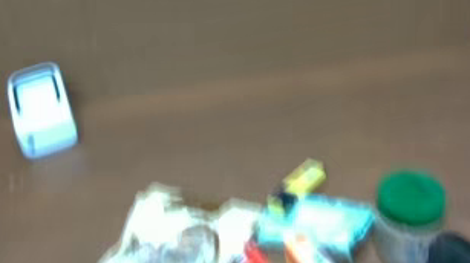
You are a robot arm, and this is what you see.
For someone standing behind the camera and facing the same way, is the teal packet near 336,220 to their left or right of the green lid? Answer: left
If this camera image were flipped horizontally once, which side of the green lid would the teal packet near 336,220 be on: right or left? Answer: right
